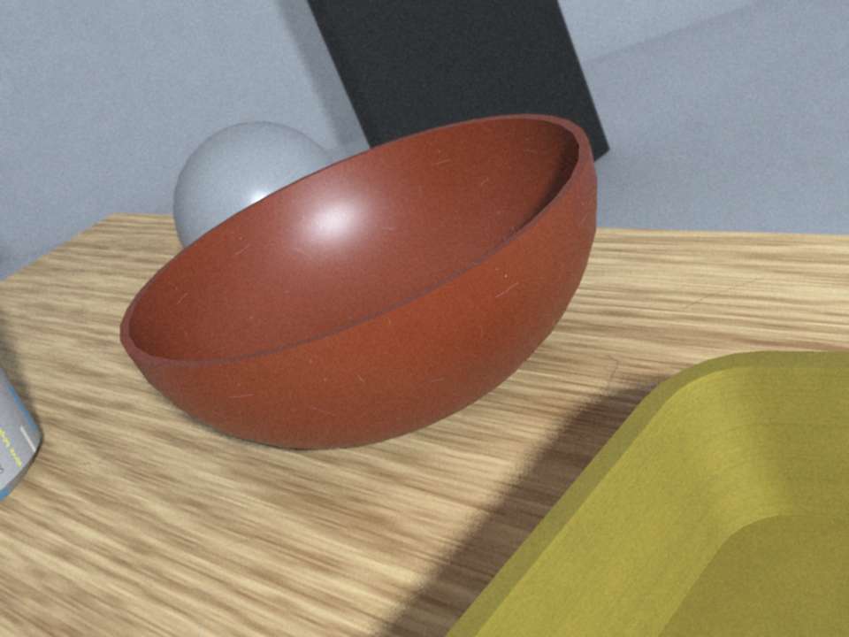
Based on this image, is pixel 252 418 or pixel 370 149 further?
pixel 370 149

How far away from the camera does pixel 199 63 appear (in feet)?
10.33

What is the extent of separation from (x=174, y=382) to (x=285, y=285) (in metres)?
0.10

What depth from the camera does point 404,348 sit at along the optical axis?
12.87 inches

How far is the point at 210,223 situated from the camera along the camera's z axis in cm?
48.6

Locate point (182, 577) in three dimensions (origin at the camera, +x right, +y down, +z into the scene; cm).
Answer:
(-6.5, 6.9, 35.8)

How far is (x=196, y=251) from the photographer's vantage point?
1.427ft

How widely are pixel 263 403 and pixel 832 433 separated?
0.14 meters

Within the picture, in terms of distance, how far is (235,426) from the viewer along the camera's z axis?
0.35 m

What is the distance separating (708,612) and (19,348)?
1.340ft

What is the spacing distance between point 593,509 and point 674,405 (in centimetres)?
3.2

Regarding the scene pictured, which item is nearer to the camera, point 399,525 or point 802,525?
point 802,525

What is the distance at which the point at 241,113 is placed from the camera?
3192 mm

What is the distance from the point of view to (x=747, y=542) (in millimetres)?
275

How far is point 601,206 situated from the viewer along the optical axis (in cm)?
221.9

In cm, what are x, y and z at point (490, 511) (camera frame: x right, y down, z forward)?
(1.6, 4.8, 32.8)

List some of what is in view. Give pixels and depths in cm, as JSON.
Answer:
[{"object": "bowl", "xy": [368, 264], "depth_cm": 45.5}]

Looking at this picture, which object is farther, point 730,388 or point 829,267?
point 829,267
